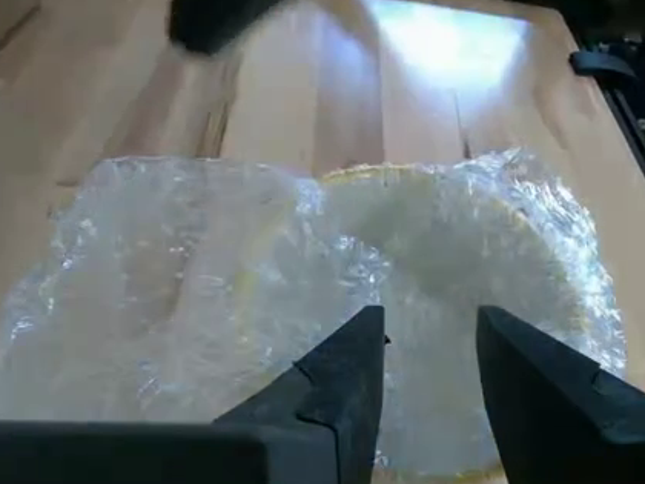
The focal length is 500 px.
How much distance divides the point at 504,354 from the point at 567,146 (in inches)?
11.62

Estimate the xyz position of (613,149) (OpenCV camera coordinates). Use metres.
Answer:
(0.207, -0.066, 0.331)

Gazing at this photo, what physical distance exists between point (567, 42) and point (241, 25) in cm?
38.6

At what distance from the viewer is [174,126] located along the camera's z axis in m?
0.30

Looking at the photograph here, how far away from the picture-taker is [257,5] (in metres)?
0.14

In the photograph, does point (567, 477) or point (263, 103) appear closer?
point (567, 477)

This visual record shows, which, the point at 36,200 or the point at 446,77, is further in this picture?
the point at 446,77

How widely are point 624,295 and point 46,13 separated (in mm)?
414

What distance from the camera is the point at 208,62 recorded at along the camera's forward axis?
0.35 meters

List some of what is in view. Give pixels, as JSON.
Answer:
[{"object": "plastic wrapped bowl", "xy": [429, 297]}]

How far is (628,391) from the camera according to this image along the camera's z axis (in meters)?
0.06

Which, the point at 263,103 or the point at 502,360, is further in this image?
the point at 263,103

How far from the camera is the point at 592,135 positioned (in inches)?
13.35

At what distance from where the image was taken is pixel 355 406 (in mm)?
64

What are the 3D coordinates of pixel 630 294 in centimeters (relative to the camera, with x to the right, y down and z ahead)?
(16.9, 2.9, 25.3)

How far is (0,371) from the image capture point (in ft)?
0.66

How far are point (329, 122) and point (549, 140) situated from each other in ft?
0.50

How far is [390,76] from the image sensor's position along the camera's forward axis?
363 mm
